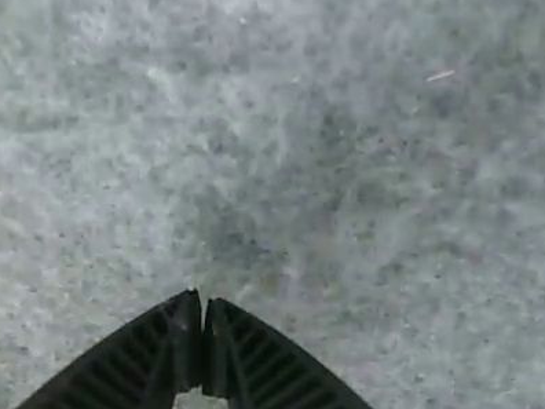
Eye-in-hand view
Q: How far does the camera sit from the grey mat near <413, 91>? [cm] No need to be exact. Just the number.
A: 12
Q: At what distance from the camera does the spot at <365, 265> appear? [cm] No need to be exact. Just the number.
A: 13
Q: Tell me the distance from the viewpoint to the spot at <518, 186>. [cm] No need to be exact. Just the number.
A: 13
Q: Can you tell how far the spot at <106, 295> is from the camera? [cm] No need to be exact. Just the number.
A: 13
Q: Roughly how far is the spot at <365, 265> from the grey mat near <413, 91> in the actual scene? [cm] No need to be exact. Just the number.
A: 4
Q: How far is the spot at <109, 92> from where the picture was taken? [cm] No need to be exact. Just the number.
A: 12
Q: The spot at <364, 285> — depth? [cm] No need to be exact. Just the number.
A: 13
